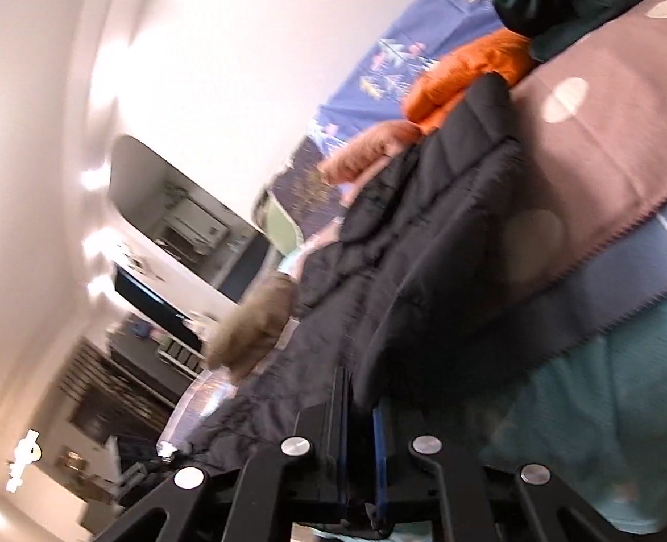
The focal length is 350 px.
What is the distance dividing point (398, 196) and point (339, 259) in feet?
0.47

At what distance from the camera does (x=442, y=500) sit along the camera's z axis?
0.06 m

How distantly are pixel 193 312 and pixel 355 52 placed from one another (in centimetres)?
309.1

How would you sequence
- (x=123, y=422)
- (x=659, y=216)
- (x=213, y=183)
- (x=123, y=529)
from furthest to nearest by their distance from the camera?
(x=123, y=422), (x=213, y=183), (x=659, y=216), (x=123, y=529)

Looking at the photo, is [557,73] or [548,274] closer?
[548,274]

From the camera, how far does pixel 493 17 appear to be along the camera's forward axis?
2.956 ft

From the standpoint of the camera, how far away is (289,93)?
1.65 metres

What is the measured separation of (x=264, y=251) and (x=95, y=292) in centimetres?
254.8

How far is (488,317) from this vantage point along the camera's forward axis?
0.726ft

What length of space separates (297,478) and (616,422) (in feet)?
0.55

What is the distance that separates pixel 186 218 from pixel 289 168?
9.573 ft

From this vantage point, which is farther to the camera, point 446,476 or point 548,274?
point 548,274

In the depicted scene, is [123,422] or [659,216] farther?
[123,422]

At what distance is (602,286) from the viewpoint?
159mm

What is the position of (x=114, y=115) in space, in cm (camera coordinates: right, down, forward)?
(-169.1, -119.7, 208.7)

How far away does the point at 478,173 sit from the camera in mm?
302

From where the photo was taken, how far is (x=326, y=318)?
46.0 centimetres

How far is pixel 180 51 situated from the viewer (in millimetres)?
1636

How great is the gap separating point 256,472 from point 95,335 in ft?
17.87

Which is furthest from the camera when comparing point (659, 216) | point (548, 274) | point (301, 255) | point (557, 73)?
point (301, 255)

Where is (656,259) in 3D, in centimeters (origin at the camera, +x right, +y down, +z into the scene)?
(17.6, -1.0, 13.1)

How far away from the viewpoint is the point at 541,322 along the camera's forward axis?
184mm

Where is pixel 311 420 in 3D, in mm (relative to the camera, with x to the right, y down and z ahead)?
(-7, 44, 96)
